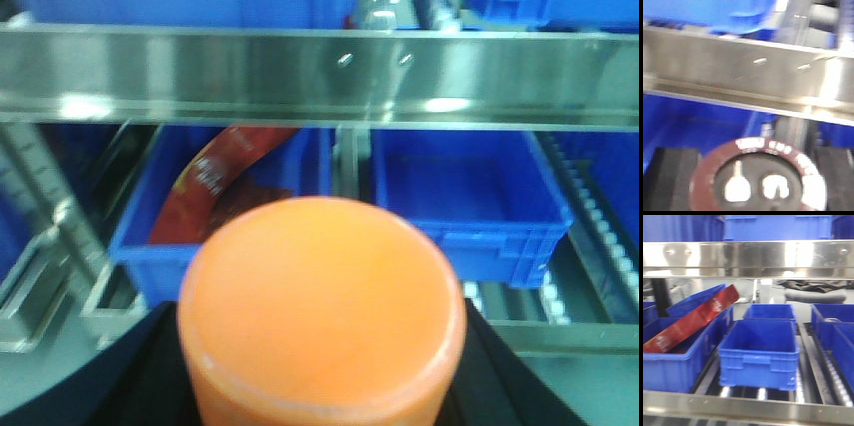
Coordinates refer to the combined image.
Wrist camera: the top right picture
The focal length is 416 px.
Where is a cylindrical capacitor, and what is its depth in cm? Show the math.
Location: (758, 190)
Edges: (691, 207), (824, 207)
Size in pixels = 824 − 691 = 133 px
Physical size ≈ 2.9 cm
Depth = focal length × physical size ÷ size in pixels = 416 × 2.9 ÷ 133 = 9.1 cm
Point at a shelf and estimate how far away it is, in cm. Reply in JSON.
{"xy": [739, 70], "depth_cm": 53.8}
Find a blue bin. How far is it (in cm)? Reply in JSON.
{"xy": [686, 122], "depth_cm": 122.2}
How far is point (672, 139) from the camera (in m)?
1.150
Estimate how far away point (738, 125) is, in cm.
119.9
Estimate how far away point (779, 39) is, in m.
0.605
